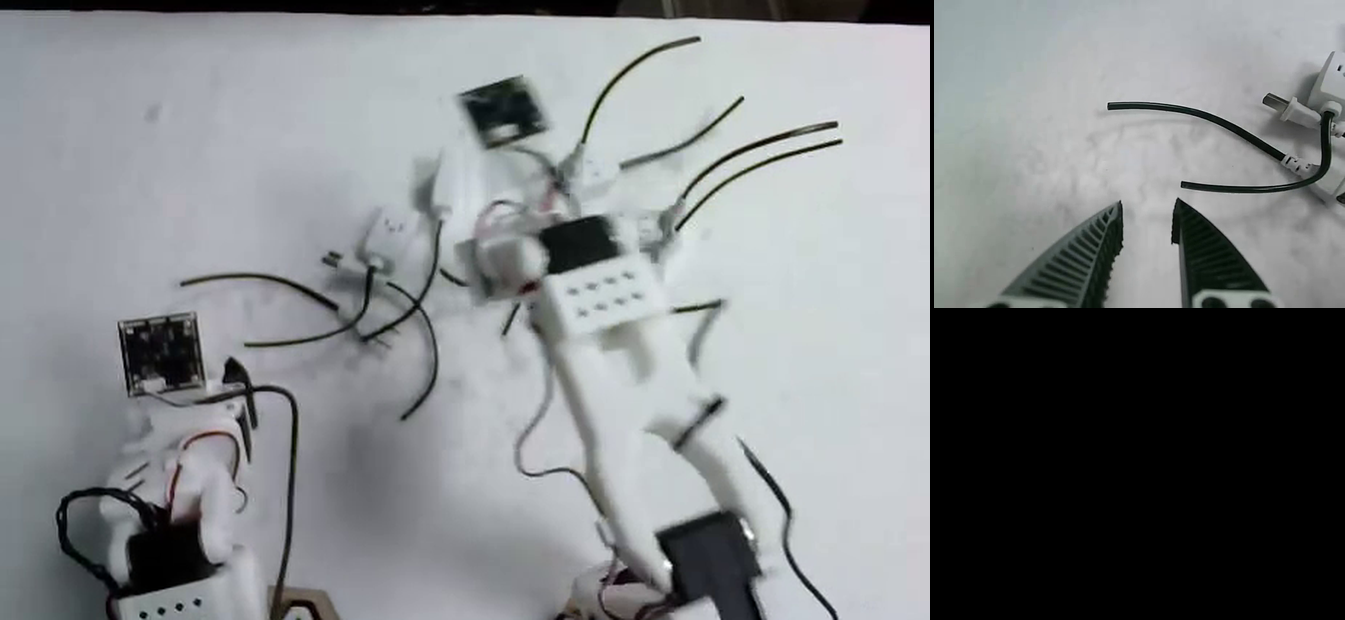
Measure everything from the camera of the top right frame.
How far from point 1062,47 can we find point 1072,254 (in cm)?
15.3

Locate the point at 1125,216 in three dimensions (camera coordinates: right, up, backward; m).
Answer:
(-0.004, -0.035, -0.154)

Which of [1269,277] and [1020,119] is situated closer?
[1269,277]

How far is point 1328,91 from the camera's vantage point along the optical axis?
6.84 inches

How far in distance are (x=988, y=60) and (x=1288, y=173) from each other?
20.3cm

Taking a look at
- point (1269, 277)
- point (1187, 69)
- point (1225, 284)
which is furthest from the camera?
point (1187, 69)

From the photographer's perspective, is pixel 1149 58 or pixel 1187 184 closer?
pixel 1187 184

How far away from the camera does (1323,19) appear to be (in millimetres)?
202

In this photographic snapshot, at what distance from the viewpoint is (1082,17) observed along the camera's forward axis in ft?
0.70

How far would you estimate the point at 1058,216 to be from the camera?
0.510 ft

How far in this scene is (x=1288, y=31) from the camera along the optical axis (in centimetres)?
19.9

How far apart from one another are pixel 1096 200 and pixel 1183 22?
0.14m

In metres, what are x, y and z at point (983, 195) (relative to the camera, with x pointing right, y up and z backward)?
(-0.083, -0.024, -0.161)

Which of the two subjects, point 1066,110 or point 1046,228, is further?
point 1066,110

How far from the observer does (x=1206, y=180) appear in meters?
0.16

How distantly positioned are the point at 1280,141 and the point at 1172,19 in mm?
112

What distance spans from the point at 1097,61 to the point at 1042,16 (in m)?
0.06

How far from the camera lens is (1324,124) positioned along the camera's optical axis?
0.16 metres

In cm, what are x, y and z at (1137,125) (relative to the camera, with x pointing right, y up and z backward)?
(0.2, 1.5, -17.6)

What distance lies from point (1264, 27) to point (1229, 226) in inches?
5.48

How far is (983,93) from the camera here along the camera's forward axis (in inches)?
7.47

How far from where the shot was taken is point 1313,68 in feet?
0.61

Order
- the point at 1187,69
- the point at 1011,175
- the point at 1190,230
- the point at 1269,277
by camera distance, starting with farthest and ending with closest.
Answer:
the point at 1187,69, the point at 1011,175, the point at 1269,277, the point at 1190,230
